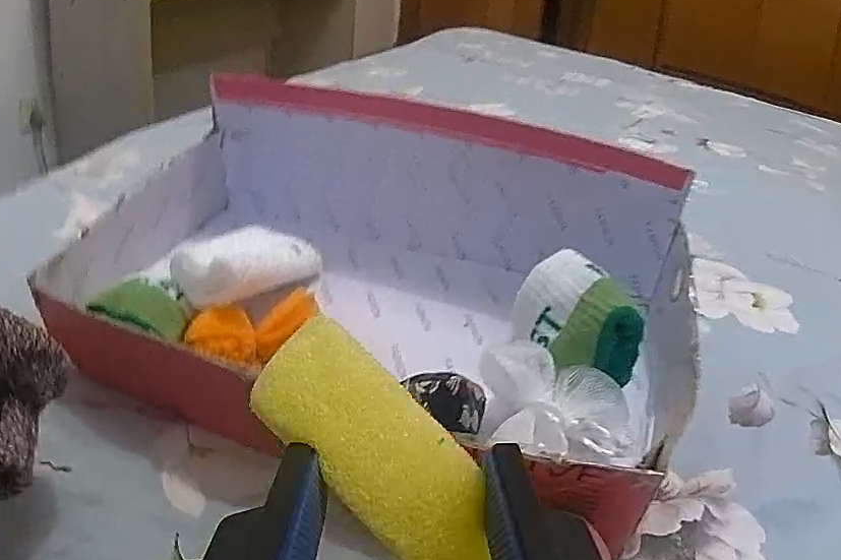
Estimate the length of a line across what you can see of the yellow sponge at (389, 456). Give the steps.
Actual span: about 2.5 cm
Edges: (343, 503), (431, 415)
Apparent span = sqrt((431 - 343)^2 + (503 - 415)^2) = 124 px
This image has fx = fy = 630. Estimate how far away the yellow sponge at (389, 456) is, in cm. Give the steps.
Depth = focal length * actual span / apparent span = 630 * 2.5 / 124 = 12.7 cm
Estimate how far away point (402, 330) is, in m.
0.304
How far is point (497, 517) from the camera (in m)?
0.101
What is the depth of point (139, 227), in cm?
31.9
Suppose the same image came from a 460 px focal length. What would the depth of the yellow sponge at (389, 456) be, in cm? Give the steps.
Depth = focal length * actual span / apparent span = 460 * 2.5 / 124 = 9.3 cm
